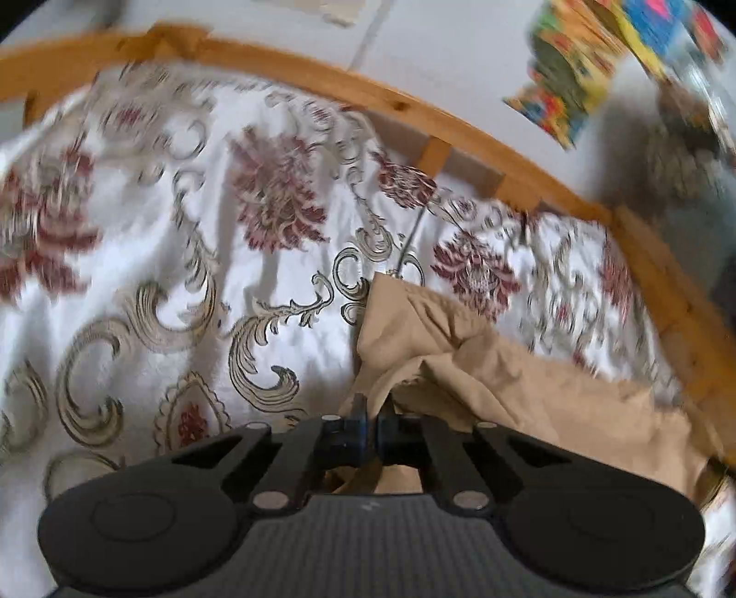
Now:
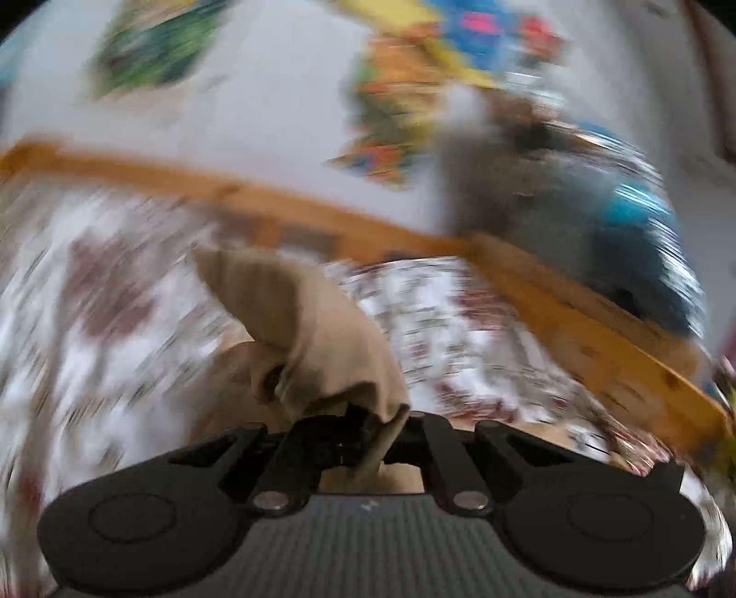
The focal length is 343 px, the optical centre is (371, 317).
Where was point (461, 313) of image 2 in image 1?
[599, 285]
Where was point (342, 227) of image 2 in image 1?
[506, 169]
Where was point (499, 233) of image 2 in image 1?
[642, 215]
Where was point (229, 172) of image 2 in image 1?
[400, 88]
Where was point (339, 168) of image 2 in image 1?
[514, 108]
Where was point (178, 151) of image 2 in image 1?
[346, 56]
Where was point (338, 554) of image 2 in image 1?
on the gripper
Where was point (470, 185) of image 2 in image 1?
[625, 159]
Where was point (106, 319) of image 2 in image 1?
[272, 227]
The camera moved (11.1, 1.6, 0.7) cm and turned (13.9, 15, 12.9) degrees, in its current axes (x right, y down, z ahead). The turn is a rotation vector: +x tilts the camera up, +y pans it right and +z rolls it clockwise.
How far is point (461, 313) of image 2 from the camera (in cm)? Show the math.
Match in image 1: (599, 285)
Lens distortion: too large to triangulate
Depth by eye ≈ 67.5 cm
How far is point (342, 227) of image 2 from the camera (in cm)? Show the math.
Match in image 1: (506, 169)
Lens distortion: too large to triangulate
Depth by eye ≈ 73.7 cm
